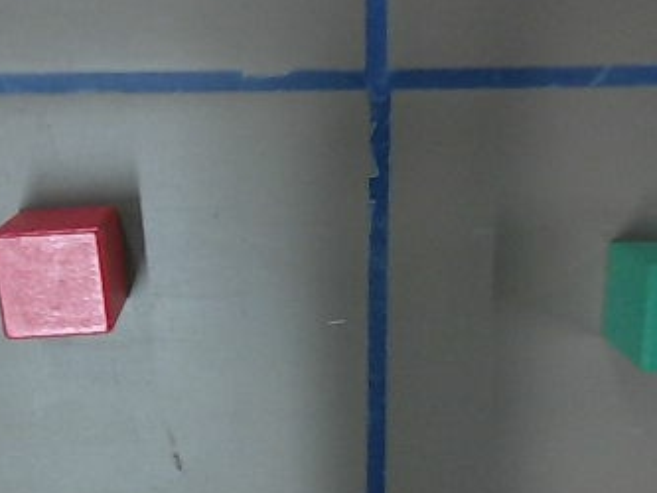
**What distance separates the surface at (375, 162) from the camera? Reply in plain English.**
44.1 cm.

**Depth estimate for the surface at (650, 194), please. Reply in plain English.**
About 45.2 cm from the camera.

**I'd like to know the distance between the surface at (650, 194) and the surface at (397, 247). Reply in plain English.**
Best guess: 12.2 cm.

